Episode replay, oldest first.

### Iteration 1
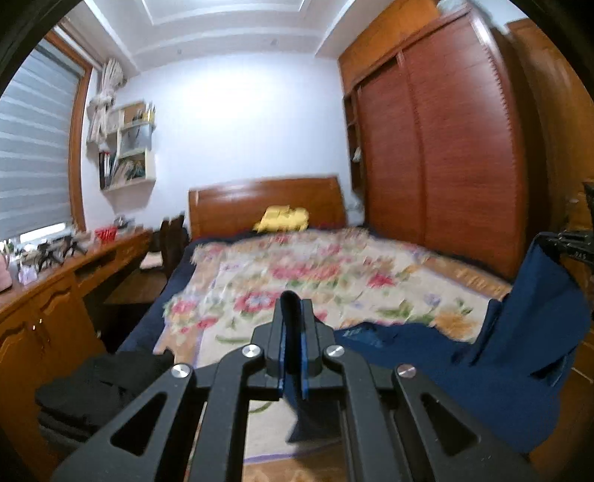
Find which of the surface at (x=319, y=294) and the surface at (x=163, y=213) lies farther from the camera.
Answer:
surface at (x=163, y=213)
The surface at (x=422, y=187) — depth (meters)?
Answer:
1.29
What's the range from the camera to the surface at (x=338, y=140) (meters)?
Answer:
2.26

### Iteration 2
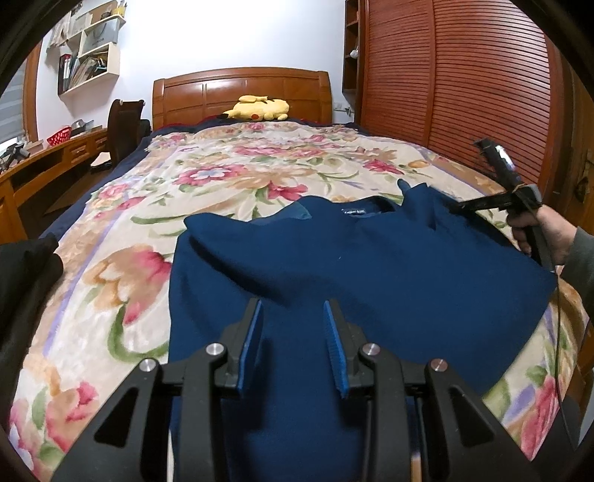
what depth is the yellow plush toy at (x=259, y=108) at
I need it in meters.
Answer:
1.40
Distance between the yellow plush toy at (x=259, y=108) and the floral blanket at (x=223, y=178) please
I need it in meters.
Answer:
1.15
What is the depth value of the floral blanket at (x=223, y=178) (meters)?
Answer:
0.55
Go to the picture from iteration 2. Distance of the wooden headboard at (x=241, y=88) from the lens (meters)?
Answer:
1.48

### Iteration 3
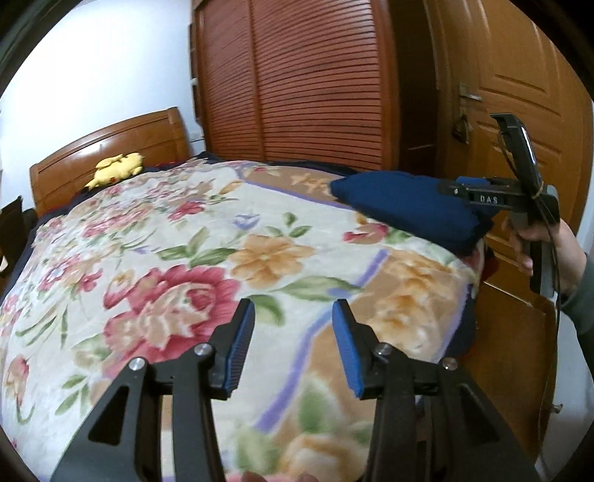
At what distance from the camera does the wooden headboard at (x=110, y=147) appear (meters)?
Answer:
1.25
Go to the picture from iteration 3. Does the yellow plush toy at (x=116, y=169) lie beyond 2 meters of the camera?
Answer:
no
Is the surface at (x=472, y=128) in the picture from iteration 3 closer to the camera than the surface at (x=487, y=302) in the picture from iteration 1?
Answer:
no
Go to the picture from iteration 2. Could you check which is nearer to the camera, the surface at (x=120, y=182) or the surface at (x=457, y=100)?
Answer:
surface at (x=120, y=182)
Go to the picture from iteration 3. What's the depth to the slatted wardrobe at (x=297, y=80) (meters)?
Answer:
0.78
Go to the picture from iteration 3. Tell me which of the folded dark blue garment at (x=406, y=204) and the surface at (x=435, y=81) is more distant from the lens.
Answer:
surface at (x=435, y=81)
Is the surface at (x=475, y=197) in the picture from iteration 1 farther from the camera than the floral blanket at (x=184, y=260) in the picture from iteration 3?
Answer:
yes
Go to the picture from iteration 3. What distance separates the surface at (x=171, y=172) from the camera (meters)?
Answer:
1.34
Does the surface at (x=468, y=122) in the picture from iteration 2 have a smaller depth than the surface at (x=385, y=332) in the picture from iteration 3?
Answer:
no
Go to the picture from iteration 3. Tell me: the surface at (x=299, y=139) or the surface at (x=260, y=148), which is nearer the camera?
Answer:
surface at (x=299, y=139)
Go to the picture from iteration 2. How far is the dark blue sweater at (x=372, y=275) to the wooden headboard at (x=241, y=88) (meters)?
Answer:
1.83
